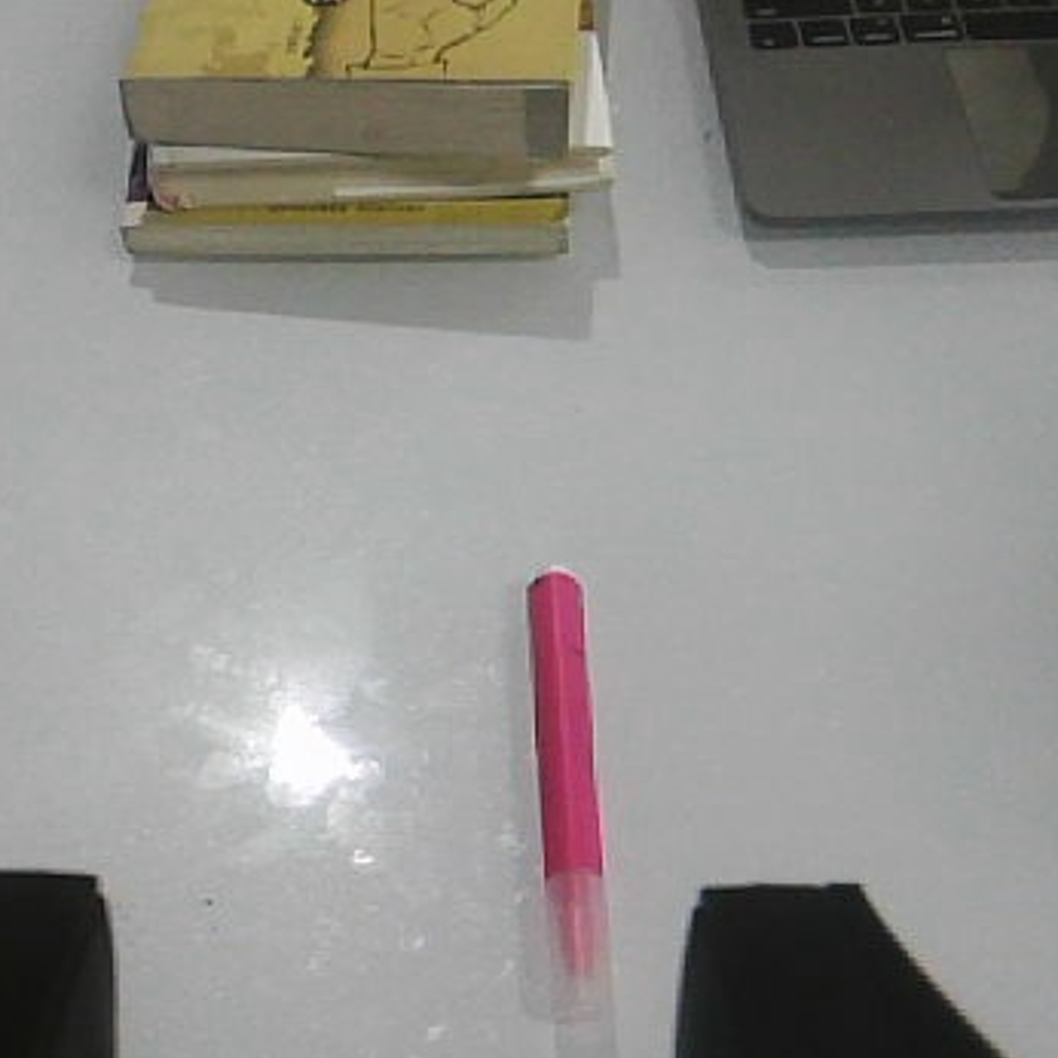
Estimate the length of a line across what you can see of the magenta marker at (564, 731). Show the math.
Real size: about 12.5 cm
Opposite edges: (554, 570), (584, 1018)
Size in the image = sqrt((584 - 554)^2 + (1018 - 570)^2) = 449 px
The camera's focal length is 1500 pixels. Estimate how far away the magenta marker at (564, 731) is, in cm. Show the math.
Distance = focal length * real size / size in the image = 1500 * 12.5 / 449 = 41.8 cm
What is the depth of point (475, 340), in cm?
50.1
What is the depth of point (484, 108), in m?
0.476
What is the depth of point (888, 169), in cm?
52.9
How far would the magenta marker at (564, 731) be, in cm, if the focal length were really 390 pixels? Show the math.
Distance = focal length * real size / size in the image = 390 * 12.5 / 449 = 10.9 cm
